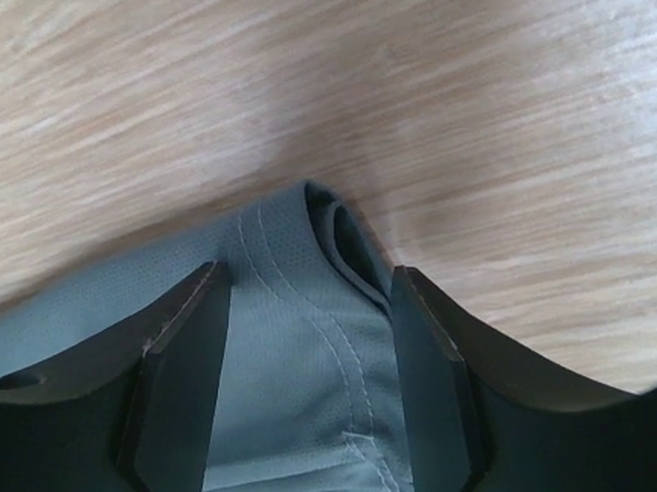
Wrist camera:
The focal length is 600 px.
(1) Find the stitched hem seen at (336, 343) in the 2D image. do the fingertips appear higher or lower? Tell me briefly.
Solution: The fingertips are higher in the 2D image.
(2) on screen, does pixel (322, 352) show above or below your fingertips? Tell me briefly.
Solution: Pixel (322, 352) appears below the fingertips in the image.
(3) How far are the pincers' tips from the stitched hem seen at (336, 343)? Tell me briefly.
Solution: approx 1.2 in
